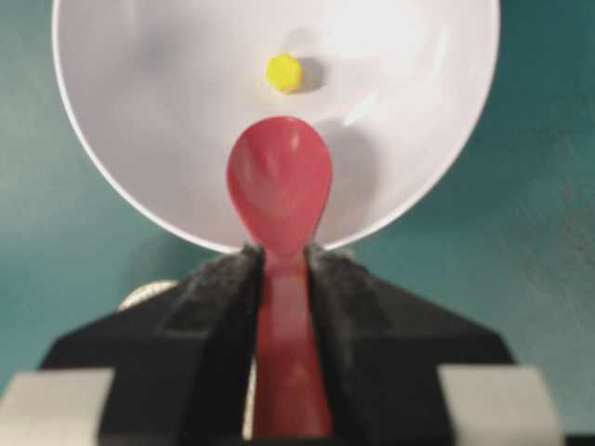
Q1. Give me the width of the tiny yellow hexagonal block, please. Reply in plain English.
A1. Measured across, the tiny yellow hexagonal block comes to 0.6in.

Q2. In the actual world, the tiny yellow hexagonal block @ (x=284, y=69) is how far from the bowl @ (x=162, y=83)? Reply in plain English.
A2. In the real scene, the tiny yellow hexagonal block @ (x=284, y=69) and the bowl @ (x=162, y=83) are separated by 2.0in, point to point.

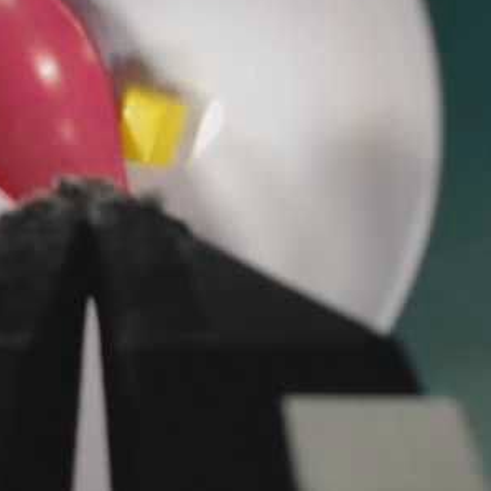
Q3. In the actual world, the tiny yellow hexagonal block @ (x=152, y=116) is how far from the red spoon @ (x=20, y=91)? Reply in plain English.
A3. In the real scene, the tiny yellow hexagonal block @ (x=152, y=116) and the red spoon @ (x=20, y=91) are separated by 1.2in, point to point.

